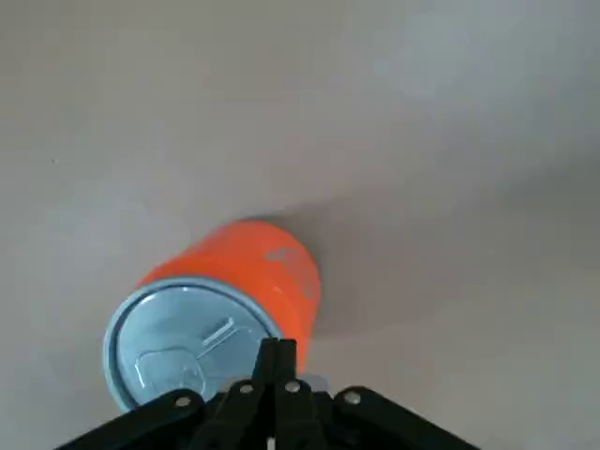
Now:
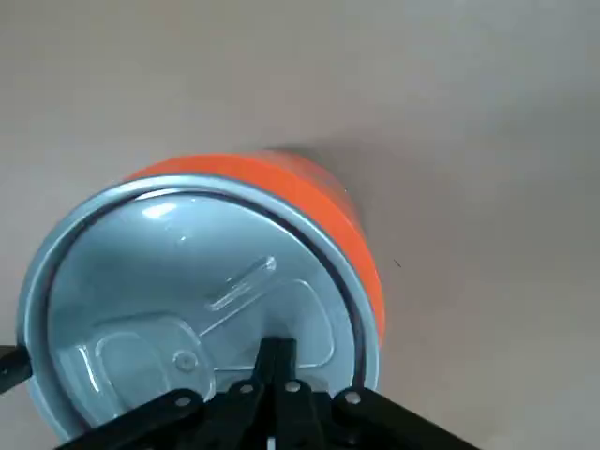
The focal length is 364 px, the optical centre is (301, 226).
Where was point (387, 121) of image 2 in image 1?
[333, 193]
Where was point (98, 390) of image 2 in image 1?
[145, 385]
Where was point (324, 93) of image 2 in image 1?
[287, 175]
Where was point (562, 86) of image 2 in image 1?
[454, 166]
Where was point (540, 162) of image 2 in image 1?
[445, 218]
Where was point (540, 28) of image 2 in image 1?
[434, 127]
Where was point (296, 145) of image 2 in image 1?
[269, 211]
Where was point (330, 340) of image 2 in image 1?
hidden
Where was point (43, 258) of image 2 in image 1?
[115, 317]
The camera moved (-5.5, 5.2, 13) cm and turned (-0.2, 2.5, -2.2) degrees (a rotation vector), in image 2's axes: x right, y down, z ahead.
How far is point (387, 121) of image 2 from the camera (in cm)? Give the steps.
In image 1: (333, 193)
Lens distortion: small
With the camera's turn undone = (333, 193) rotated by (0.2, -2.5, 2.2) degrees = (318, 193)
Parallax in y = 193 − 121 = 72 px
Pixels from centre = 193 − 226 = -33 px
Depth = (focal length × move down − pixels from centre × move ahead) / parallax = (364 × 5.2 − (-33) × 13) / 72 = (1892.8 − (-429)) / 72 = 2321.8 / 72 = 32.2 cm
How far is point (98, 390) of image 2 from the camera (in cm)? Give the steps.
In image 1: (145, 385)
Lens distortion: small
With the camera's turn undone = (145, 385) rotated by (0.2, -2.5, 2.2) degrees = (120, 380)
Parallax in x = 120 − 98 = 22 px
Pixels from centre = 120 − 301 = -181 px
Depth = (focal length × move right − pixels from centre × move ahead) / parallax = (364 × (-5.5) − (-181) × 13) / 22 = (-2002 − (-2353)) / 22 = 351 / 22 = 16.0 cm
